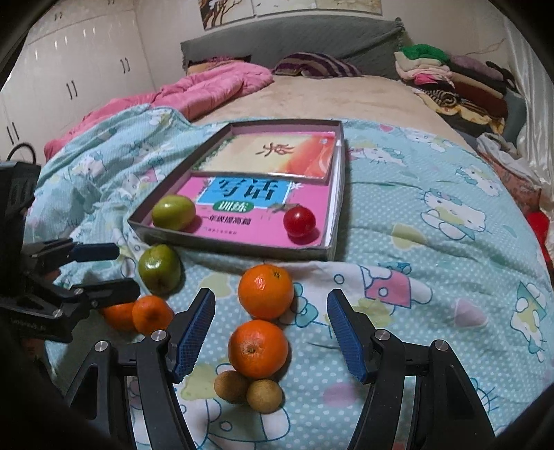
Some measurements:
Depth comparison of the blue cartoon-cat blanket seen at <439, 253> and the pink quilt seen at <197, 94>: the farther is the pink quilt.
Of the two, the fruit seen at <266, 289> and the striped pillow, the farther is the striped pillow.
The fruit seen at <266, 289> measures 0.04 m across.
